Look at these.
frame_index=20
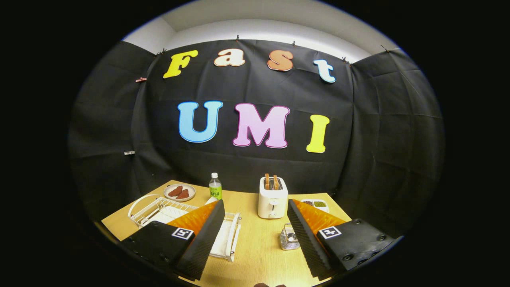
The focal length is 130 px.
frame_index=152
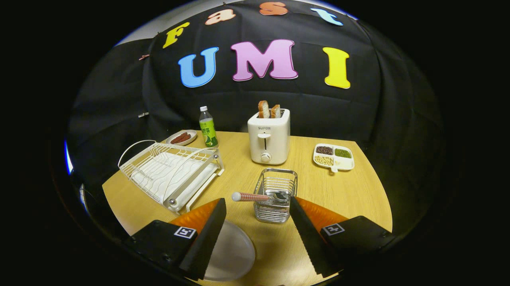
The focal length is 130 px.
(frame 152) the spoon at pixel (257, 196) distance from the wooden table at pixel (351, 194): 26.7 centimeters.
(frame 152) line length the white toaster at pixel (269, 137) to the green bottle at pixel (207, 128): 28.1 centimeters.
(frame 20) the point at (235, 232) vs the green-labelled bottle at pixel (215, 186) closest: The point at (235, 232).
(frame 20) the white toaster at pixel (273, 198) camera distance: 48.6 centimeters.
